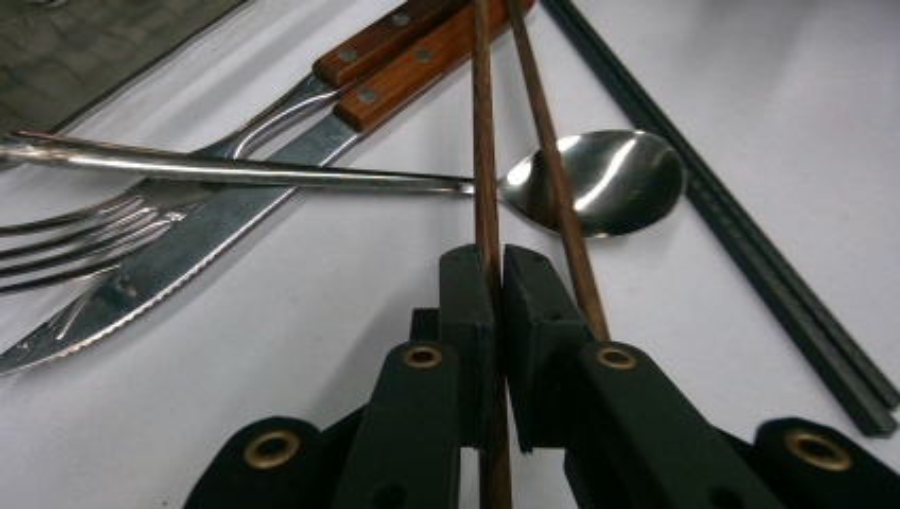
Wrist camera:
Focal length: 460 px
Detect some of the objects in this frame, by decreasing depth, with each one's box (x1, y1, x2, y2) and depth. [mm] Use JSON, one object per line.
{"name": "silver metal spoon", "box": [0, 131, 686, 238], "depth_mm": 132}
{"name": "gray patterned tray", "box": [0, 0, 246, 131], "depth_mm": 128}
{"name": "knife with wooden handle", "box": [0, 0, 507, 375], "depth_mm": 124}

